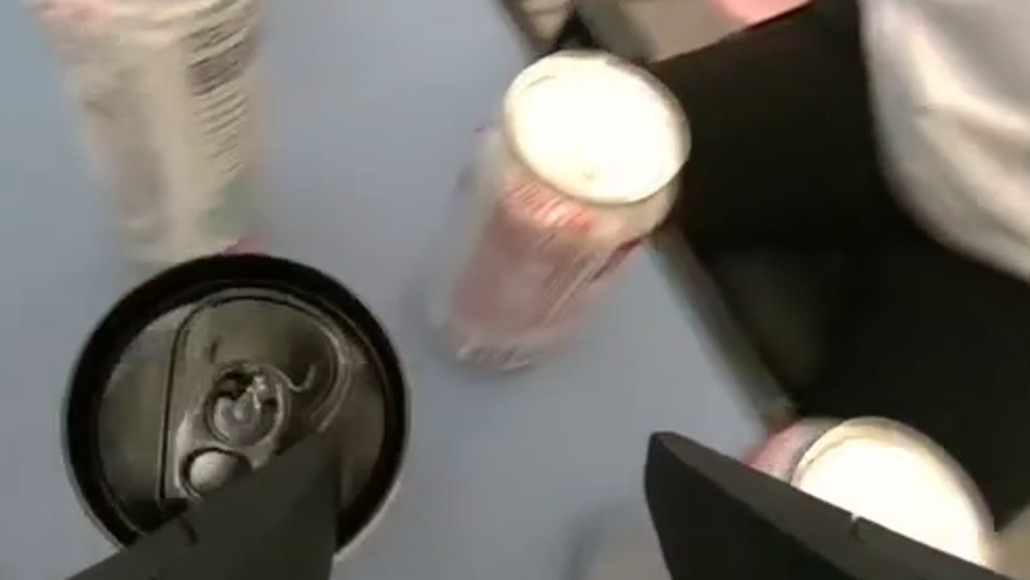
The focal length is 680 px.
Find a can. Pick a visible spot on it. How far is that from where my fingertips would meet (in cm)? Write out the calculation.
Where the fingertips would meet: at (492, 461), depth: about 11.0 cm
Can: at (583, 150), depth: about 20.1 cm
Ahead = object depth - fingertip depth = 20.1 - 11.0 = 9.1 cm
Right of the fingertips: about 3.5 cm
Down from the fingertips: about -7.6 cm
Total distance = sqrt(ahead^2 + right^2 + down^2) = sqrt(9.1^2 + 3.5^2 + (-7.6)^2) = 12.4 cm
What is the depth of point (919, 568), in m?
0.06
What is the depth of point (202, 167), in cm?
20.8
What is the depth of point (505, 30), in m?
0.40
